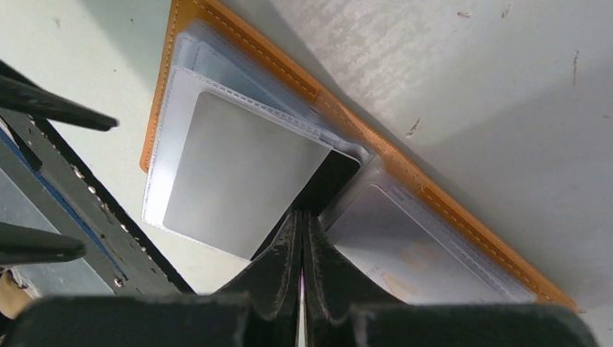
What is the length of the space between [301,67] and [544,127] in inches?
2.71

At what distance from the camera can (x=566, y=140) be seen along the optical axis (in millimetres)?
94

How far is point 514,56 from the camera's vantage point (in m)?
0.090

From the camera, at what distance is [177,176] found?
0.144 m

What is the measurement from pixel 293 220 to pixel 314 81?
0.046 m

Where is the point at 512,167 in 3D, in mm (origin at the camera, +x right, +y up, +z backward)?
(55, 2, -105)

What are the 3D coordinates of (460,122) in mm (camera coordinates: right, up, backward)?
(41, 14, -106)

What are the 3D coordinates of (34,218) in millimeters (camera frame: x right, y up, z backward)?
(-256, -42, -366)

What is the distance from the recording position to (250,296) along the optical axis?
0.245 ft

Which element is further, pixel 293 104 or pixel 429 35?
pixel 293 104

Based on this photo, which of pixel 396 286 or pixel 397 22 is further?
pixel 396 286

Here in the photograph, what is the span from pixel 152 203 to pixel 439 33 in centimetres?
12.3

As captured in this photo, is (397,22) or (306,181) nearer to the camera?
(397,22)

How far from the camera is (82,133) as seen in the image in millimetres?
230

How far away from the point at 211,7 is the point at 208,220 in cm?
8.1

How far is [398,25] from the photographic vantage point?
0.328ft

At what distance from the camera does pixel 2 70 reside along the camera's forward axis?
0.134m

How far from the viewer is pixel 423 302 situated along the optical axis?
13.2cm

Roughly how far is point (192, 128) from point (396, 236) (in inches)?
2.88

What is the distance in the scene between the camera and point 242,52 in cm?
12.5

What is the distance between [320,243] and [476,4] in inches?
2.74
